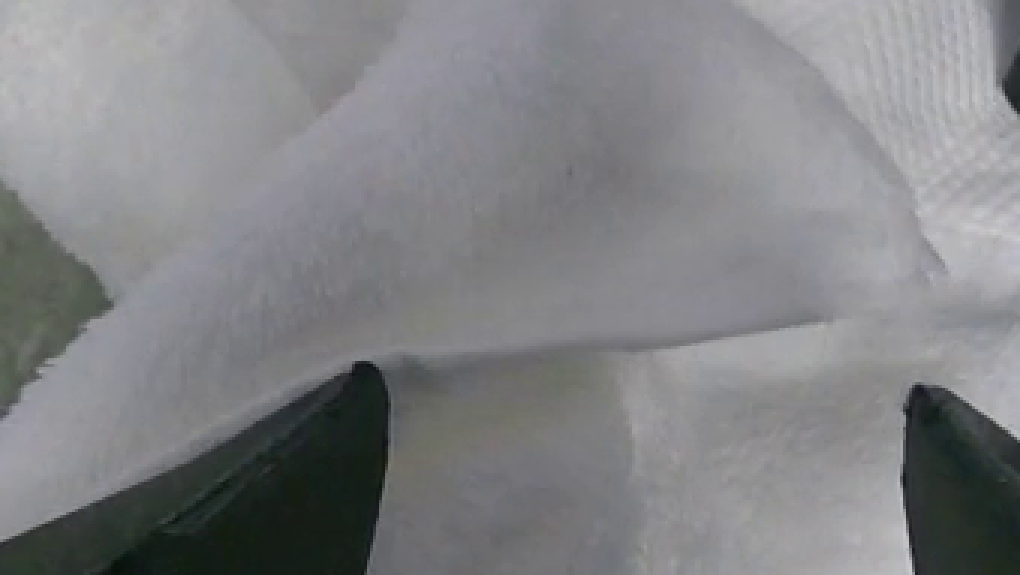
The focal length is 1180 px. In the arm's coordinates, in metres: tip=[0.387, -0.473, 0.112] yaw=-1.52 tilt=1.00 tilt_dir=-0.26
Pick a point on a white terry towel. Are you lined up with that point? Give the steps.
White terry towel: at (407, 19)
Spot straight below the gripper: (542, 389)
Offset right in the picture: about -0.016 m
Offset up in the picture: about 0.064 m
Picture right, in the arm's axes = (cos(yaw), sin(yaw)) = (cos(-1.52), sin(-1.52)) = (0.051, -0.999)
Picture up, in the arm's axes = (-sin(yaw), cos(yaw)) = (0.999, 0.051)
Move = offset right * picture right + offset up * picture up = -0.016 * (0.051, -0.999) + 0.064 * (0.999, 0.051) = (0.063, 0.019) m
Target = tip + move = (0.387, -0.473) + (0.063, 0.019) = (0.450, -0.454) m
Length of the move = sqrt(0.063^2 + 0.019^2) = 0.066 m
Lined up (within 0.02 m)? 0.066 >= 0.02, so no
